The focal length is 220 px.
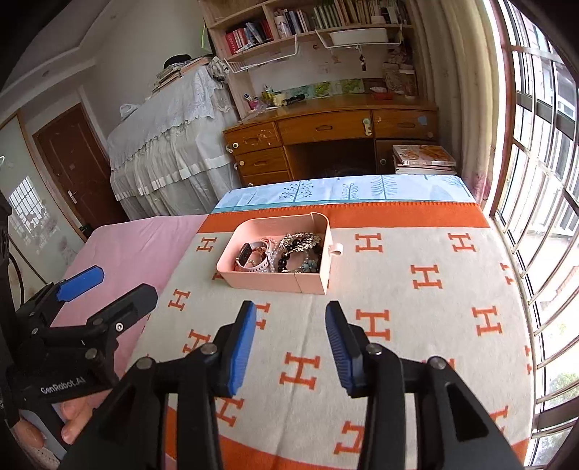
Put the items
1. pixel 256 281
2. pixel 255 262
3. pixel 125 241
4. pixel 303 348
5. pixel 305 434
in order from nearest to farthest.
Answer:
pixel 305 434 → pixel 303 348 → pixel 256 281 → pixel 255 262 → pixel 125 241

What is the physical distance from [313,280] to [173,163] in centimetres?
143.8

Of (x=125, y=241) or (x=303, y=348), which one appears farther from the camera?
(x=125, y=241)

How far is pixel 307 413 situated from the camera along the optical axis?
205mm

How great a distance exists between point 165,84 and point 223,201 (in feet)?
4.607

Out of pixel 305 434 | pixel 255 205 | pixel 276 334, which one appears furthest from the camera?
pixel 255 205

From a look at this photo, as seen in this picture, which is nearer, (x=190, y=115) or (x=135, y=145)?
(x=190, y=115)

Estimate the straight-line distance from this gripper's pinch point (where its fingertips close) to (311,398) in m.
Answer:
0.167

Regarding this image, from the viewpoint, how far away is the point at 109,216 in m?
2.370

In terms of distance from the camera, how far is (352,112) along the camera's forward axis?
88.3cm

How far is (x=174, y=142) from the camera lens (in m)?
1.199

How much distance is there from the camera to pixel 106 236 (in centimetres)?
112.6

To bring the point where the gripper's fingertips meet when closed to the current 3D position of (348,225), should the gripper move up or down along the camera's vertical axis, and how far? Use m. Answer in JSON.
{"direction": "up", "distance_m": 0.080}

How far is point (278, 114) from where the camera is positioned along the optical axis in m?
1.069

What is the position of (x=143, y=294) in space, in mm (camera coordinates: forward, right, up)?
(115, -92, -28)

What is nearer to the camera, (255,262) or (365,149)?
(255,262)

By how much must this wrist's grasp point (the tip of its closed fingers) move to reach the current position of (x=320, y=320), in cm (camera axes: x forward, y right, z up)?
(16.1, 3.9, -6.0)

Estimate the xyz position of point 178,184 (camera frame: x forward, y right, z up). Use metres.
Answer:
(1.393, -0.798, 0.463)

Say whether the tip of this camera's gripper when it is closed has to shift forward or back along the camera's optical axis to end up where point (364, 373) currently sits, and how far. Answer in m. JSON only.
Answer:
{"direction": "back", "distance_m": 0.061}

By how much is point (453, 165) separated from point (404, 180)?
449mm

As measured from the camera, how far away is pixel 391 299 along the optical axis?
278mm

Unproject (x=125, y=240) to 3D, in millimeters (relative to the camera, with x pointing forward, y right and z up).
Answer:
(954, -896, 47)

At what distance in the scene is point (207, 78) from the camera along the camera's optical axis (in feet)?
3.335

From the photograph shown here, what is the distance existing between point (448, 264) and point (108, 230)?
180.8 centimetres

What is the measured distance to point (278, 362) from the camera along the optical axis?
0.261 m

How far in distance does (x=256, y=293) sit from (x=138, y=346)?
27.0 centimetres
